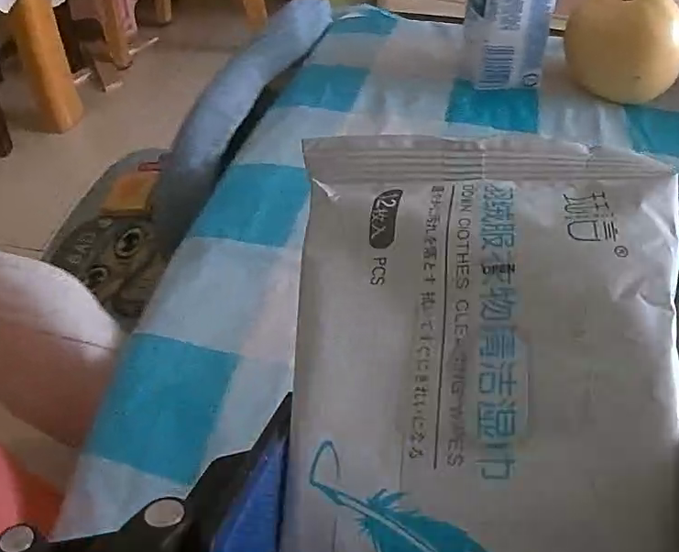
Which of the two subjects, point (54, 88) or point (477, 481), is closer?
point (477, 481)

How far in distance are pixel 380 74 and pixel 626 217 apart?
269 millimetres

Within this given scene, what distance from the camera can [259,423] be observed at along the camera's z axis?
0.636ft

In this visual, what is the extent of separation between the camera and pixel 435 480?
0.309 feet

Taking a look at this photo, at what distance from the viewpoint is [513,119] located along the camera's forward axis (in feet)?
1.000

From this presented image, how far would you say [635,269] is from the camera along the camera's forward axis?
104mm

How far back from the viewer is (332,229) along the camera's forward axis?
0.129m

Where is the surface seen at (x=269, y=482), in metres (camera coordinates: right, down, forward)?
(-0.014, 0.037, 0.097)

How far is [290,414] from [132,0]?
1.678 meters

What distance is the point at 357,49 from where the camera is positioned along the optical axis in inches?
14.76

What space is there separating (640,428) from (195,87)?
4.316ft

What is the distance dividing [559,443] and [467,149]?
0.072 m

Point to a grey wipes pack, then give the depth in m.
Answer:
[494,388], 0.100 m

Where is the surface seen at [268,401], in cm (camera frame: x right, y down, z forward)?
(-2.7, 4.5, 20.0)

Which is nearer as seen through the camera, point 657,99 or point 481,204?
point 481,204

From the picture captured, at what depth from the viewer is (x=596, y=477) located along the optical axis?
0.284ft

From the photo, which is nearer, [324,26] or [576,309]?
[576,309]

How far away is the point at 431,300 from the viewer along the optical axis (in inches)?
4.43
